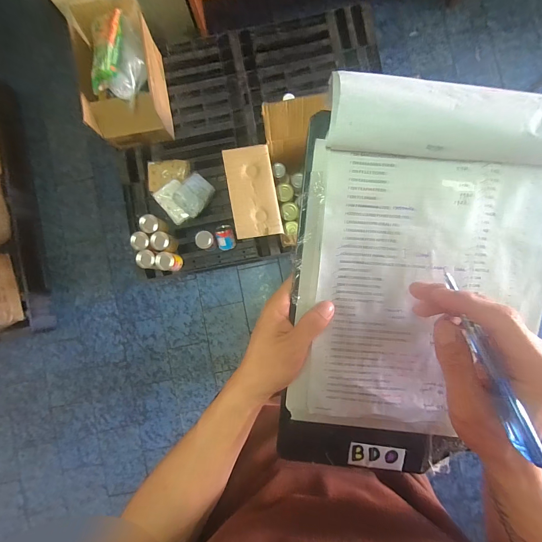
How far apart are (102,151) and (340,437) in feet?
5.17

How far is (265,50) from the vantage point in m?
1.29

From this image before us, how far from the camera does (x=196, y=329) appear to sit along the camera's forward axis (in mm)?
1398

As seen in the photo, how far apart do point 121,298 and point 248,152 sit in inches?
39.92

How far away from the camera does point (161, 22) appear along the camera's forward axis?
1331mm

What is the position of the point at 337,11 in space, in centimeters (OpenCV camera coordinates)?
(29.2, -112.6, 123.8)

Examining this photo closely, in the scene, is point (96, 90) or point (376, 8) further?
point (376, 8)

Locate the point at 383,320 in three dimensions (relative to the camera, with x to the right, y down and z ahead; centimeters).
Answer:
(11.0, 4.8, 27.4)

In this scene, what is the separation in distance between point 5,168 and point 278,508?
1.77 metres

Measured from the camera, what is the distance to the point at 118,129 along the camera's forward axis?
1149 millimetres

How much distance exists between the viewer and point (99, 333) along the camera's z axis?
1.43 meters

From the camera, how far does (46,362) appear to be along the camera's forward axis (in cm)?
145.5

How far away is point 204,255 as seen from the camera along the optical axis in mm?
1263

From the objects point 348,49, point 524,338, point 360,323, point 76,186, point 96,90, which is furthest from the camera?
point 76,186

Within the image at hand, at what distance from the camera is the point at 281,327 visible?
10.49 inches

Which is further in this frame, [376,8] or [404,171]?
[376,8]

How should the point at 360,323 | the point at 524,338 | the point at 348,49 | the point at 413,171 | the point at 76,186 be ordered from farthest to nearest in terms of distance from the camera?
the point at 76,186
the point at 348,49
the point at 360,323
the point at 413,171
the point at 524,338

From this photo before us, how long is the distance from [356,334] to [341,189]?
13.9cm

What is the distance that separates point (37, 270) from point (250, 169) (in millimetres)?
1236

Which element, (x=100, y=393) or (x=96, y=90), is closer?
(x=96, y=90)

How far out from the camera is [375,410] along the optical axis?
0.934 feet

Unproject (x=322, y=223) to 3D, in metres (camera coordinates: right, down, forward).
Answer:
(0.047, -0.043, 0.258)

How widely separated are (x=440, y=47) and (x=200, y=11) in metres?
1.16
